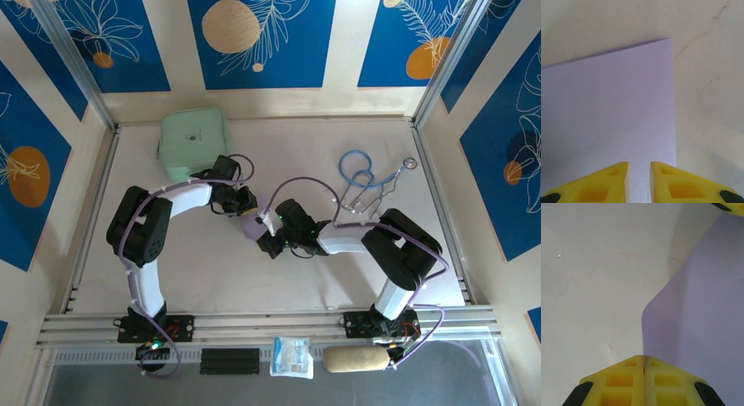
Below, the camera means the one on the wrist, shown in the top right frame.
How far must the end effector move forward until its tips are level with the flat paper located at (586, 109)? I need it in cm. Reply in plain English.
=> The forward offset of the flat paper located at (586, 109) from the gripper's fingertips along the tool axis is 1.5 cm.
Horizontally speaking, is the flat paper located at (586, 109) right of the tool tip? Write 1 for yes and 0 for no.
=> 0
